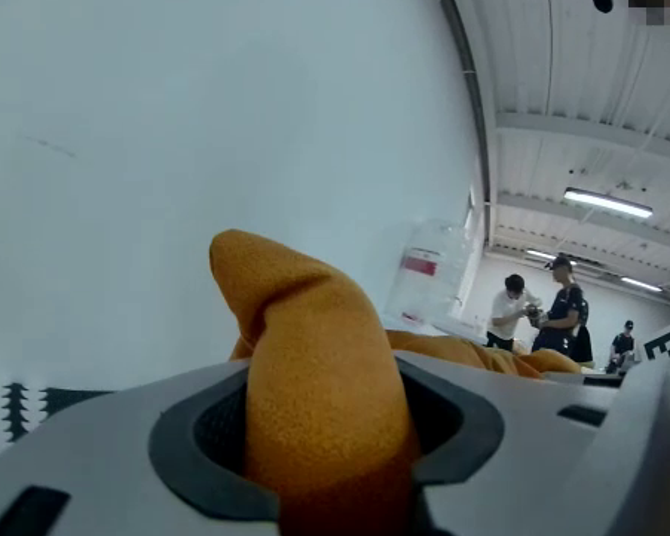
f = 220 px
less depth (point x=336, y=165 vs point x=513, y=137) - Point x=336, y=165.
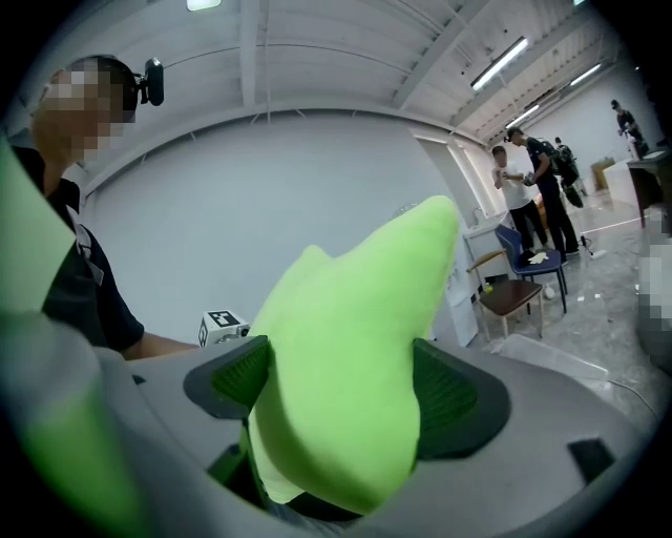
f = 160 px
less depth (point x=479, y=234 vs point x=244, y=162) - Point x=244, y=162.
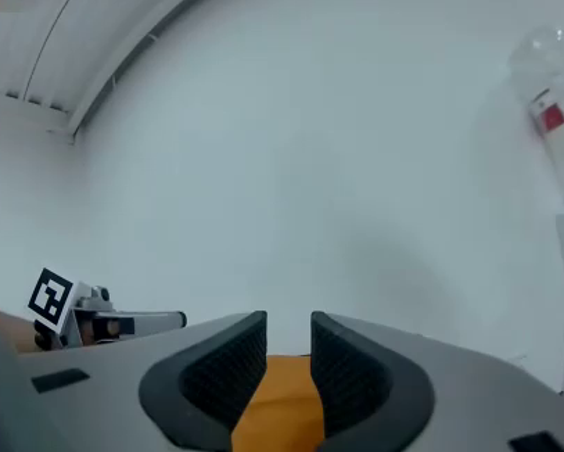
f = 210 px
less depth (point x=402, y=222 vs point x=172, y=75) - Point x=402, y=222.
